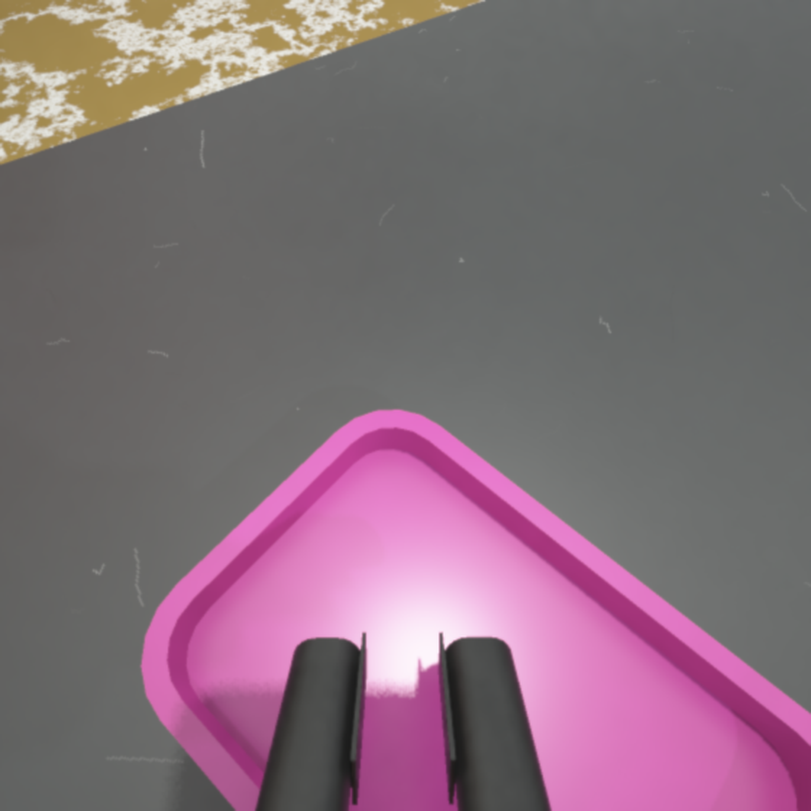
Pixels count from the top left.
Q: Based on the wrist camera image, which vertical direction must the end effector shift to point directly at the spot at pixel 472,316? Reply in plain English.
Direction: up.
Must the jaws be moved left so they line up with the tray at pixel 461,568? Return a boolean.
False
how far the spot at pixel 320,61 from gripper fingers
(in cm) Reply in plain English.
Estimated at 26.0 cm.
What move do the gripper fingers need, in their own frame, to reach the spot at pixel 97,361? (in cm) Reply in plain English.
About 9.8 cm to the left, 3.8 cm up and 8.6 cm forward.
